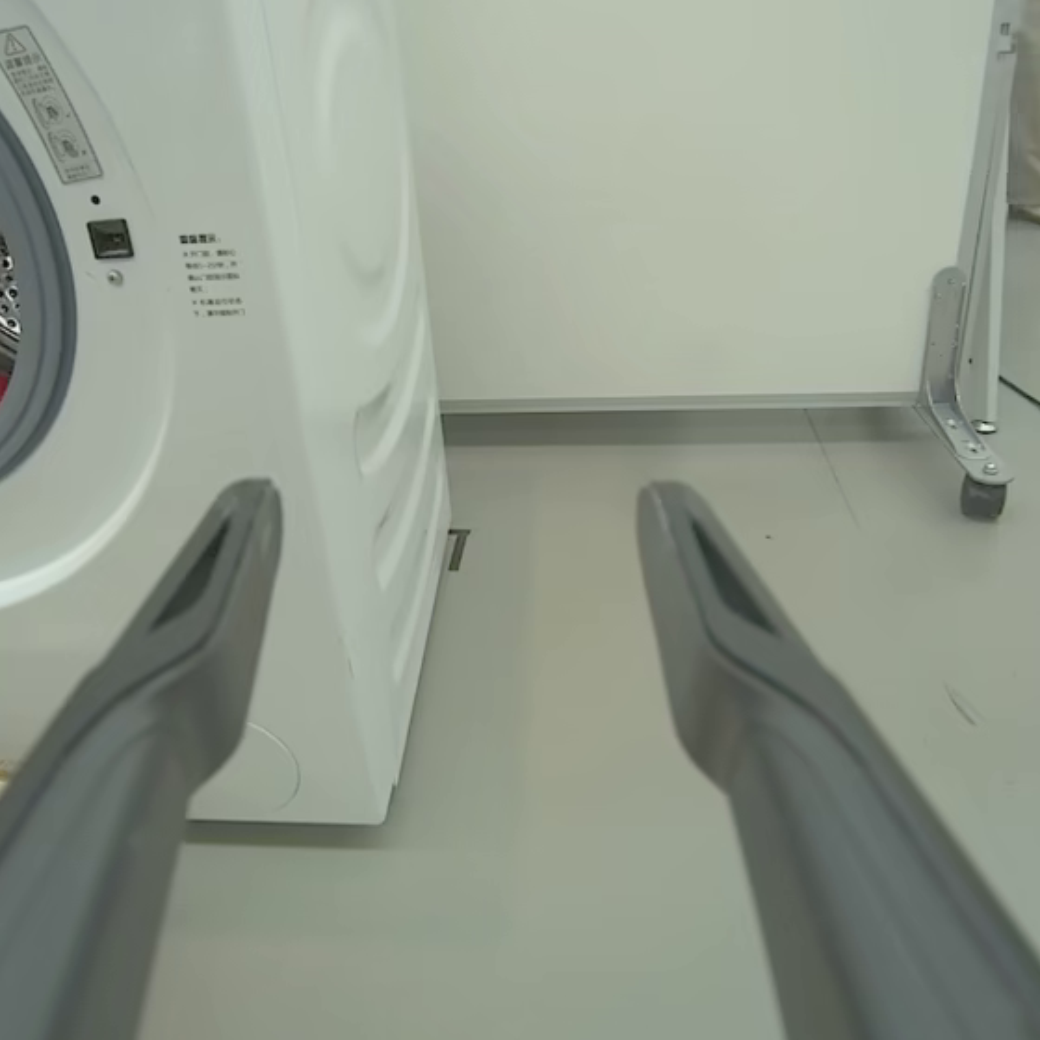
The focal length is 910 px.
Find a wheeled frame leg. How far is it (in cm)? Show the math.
Pixel: (938, 376)
Endpoints: (930, 292), (979, 519)
Size in pixels = sqrt((979 - 930)**2 + (519 - 292)**2) = 232 px
Physical size ~ 23.9 cm
Distance = focal length * physical size / size in pixels = 910 * 23.9 / 232 = 93.7 cm
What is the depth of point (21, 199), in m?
0.470
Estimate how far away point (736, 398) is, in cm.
104.7
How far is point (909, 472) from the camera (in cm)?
101.6
